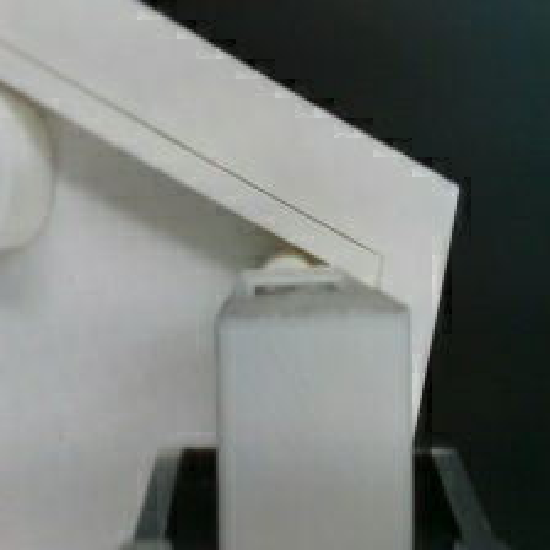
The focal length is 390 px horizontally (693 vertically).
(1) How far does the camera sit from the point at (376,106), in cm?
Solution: 15.6 cm.
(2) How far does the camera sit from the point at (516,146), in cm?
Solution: 15.8 cm.
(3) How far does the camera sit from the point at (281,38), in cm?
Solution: 15.4 cm.
